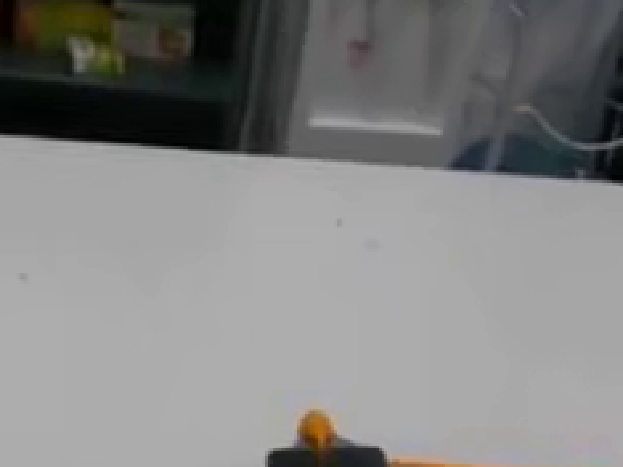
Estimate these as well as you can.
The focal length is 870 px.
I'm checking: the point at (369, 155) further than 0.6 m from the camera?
Yep.

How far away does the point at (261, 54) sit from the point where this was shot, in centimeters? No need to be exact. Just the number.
158

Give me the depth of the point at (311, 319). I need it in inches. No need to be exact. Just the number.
12

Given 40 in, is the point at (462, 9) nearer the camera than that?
Nope.

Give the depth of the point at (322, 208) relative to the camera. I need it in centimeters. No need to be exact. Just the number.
39

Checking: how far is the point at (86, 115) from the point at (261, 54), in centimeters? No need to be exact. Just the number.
38

